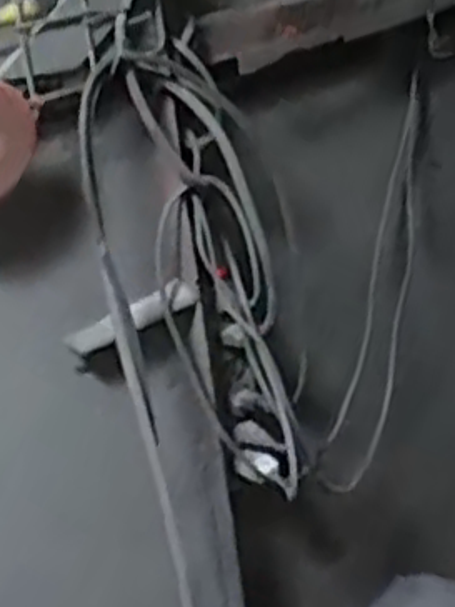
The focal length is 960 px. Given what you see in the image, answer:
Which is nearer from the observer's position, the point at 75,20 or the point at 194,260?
the point at 75,20

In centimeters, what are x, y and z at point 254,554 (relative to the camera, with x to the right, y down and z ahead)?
(3.3, 30.3, 120.6)

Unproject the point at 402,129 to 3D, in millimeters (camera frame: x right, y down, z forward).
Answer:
(190, -189, 1030)

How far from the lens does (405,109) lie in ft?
3.329

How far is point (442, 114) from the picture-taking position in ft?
3.429

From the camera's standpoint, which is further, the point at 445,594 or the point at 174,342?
the point at 445,594

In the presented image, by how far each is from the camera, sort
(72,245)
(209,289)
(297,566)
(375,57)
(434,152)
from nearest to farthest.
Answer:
1. (72,245)
2. (209,289)
3. (375,57)
4. (434,152)
5. (297,566)

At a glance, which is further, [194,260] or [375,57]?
[375,57]

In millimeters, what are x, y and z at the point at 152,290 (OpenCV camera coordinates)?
(-63, -11, 807)

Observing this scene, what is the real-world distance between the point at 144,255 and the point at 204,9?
0.268 m

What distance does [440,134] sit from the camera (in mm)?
1065

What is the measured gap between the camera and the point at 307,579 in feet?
4.010

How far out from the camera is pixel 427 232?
3.726 ft

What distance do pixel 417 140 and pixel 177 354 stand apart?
40.4cm

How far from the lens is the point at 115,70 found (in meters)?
0.684

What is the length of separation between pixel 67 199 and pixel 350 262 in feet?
1.289

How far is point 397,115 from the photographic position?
1.015m

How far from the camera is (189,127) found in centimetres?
75.6

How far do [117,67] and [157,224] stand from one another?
0.150 metres

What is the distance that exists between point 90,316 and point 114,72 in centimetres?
20.5

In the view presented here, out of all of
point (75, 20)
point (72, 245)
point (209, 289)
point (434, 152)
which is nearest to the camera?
point (75, 20)

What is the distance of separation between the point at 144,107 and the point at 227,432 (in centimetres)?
33.6

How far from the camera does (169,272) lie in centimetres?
81.2
